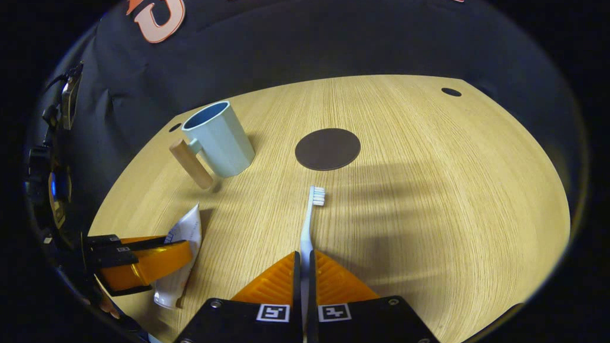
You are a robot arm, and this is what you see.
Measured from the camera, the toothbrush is 19.0 centimetres away.
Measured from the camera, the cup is 19.5 centimetres away.
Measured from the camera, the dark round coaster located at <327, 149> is 24.7 centimetres away.
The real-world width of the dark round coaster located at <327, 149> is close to 8.7 centimetres.
